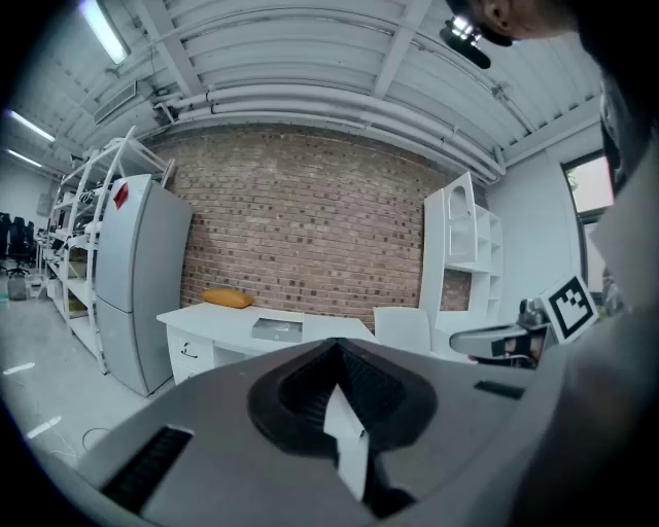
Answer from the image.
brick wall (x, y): x=308, y=226
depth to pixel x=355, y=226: 131 cm.
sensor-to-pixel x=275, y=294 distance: 119 cm.
